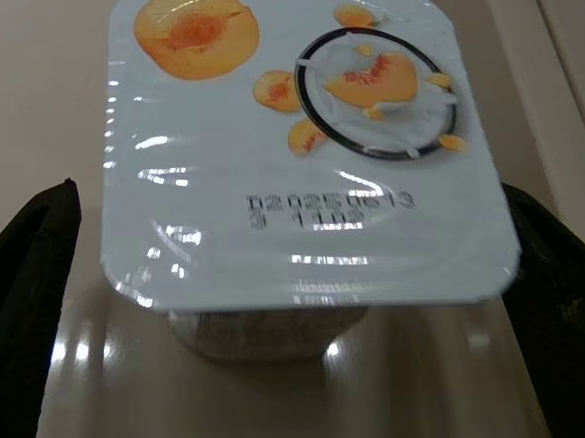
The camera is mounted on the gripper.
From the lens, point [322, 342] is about one hundred thirty-five millimetres away.
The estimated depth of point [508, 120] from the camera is one hundred sixty-three millimetres.
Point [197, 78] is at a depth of one hundred millimetres.
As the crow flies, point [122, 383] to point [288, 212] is sixty-seven millimetres.
